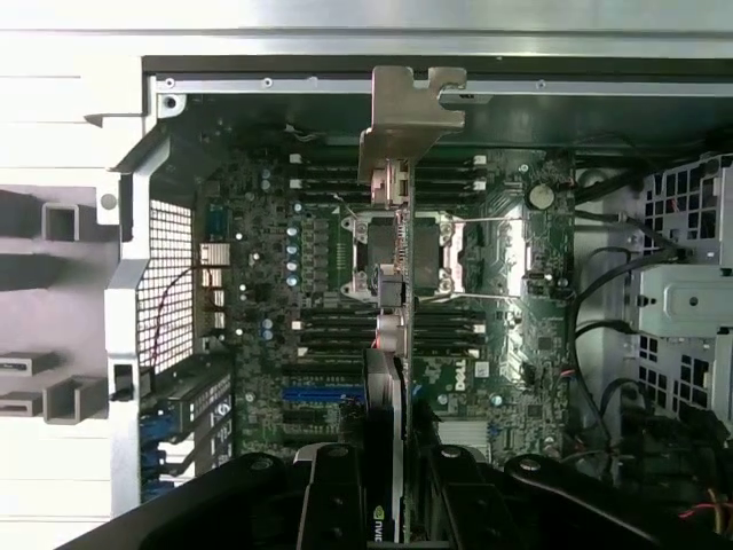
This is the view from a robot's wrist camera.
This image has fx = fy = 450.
Does the point at column 44, row 433 fall at a range of less than 12 in from the camera?
Answer: no
At what distance from the camera does the point at column 73, row 518 appear, in inches?
Answer: 16.2
If I'm looking through this camera, how far away is the point at column 486, row 446, in inches?
Answer: 14.9
